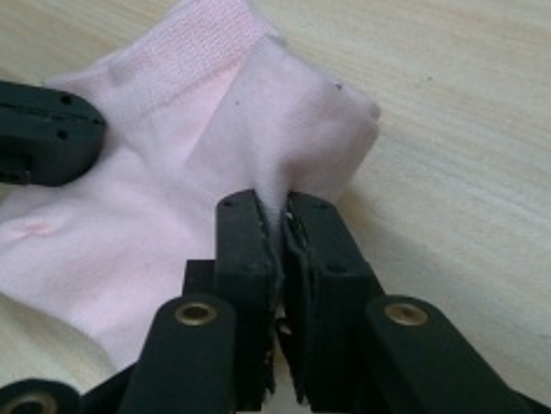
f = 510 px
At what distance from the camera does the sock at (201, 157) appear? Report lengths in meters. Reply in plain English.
The range from the camera to the sock at (201, 157) is 0.100 meters.
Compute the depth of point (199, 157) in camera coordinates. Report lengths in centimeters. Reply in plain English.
Seen from the camera, point (199, 157) lies at a depth of 10.1 centimeters.
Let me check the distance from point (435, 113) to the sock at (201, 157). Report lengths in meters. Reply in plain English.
A straight line from point (435, 113) to the sock at (201, 157) would be 0.070 meters long.
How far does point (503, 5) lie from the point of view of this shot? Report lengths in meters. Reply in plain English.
Relative to the camera, point (503, 5) sits at a depth of 0.146 meters.
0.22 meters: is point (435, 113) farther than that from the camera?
Nope
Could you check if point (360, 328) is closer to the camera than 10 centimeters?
Yep
